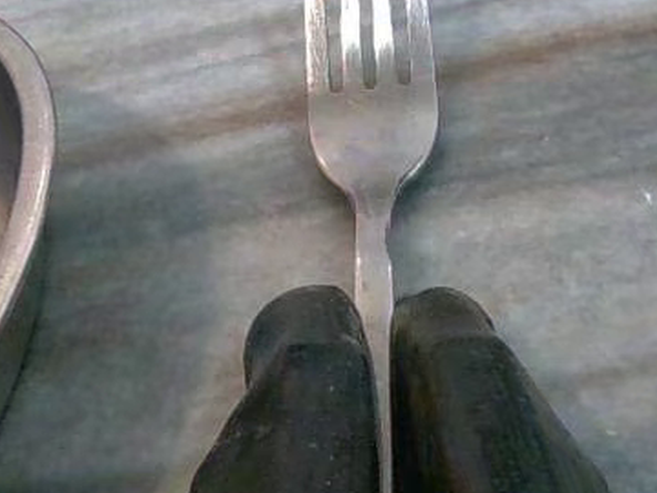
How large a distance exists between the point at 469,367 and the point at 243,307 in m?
0.040

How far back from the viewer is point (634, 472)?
8.2cm

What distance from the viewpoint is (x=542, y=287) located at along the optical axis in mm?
100

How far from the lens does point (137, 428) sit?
0.099 metres

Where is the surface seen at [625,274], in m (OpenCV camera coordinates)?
(0.040, 0.004, 0.099)

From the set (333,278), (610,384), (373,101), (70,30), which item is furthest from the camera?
(70,30)

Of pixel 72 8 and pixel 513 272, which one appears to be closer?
pixel 513 272

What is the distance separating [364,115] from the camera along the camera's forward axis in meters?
0.132

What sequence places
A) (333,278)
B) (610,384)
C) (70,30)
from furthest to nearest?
1. (70,30)
2. (333,278)
3. (610,384)

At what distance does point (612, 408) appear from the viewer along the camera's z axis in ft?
0.285

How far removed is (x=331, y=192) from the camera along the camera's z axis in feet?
0.402

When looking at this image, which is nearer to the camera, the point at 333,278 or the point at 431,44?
the point at 333,278

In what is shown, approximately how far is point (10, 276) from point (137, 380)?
0.025 m

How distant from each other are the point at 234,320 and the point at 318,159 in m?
0.033

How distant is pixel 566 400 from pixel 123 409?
0.192ft

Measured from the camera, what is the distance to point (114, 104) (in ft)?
0.483

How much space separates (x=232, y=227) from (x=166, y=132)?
0.030 meters

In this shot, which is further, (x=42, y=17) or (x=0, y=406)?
(x=42, y=17)

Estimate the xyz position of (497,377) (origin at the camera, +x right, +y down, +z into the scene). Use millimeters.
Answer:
(18, 14, 79)

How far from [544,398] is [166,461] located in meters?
0.048

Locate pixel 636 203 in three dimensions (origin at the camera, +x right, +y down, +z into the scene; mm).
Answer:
(44, -6, 107)

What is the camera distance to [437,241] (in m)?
0.109

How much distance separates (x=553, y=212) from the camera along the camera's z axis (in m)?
0.109
